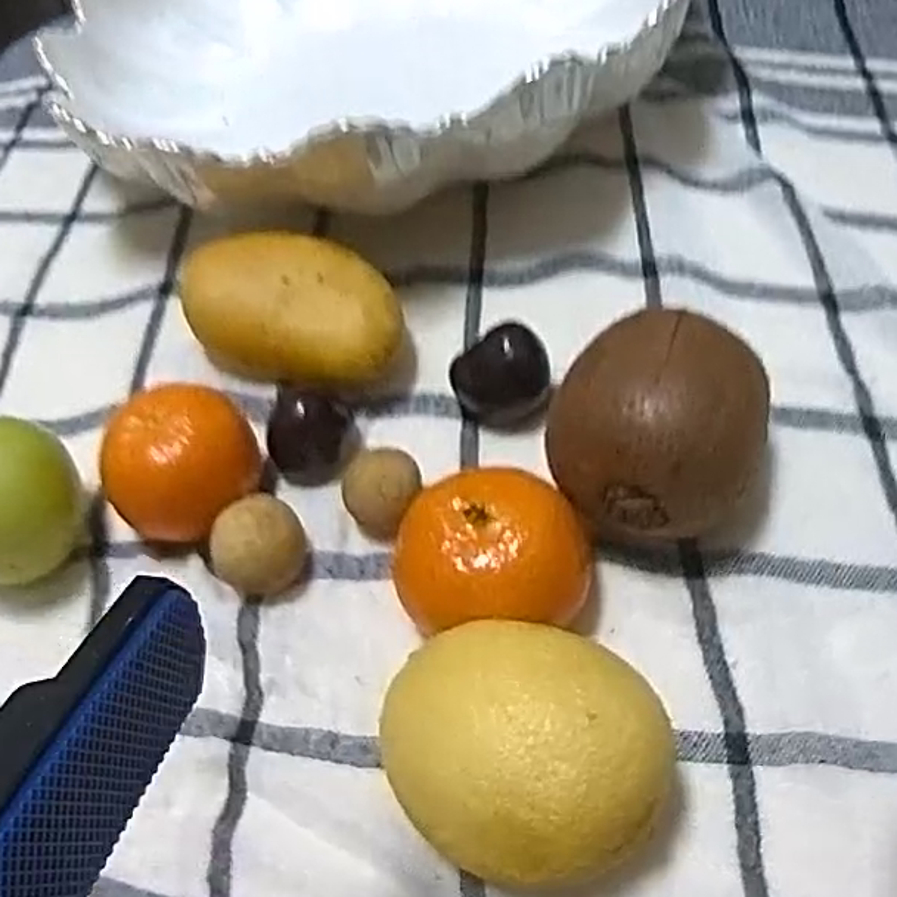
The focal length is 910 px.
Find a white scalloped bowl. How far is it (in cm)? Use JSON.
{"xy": [378, 30], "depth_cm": 41.7}
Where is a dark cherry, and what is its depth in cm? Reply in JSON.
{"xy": [500, 375], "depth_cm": 25.6}
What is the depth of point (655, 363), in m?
0.218
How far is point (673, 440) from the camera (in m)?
0.207
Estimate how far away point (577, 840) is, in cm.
14.6
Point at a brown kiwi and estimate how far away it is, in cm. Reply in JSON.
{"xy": [655, 430], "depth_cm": 20.8}
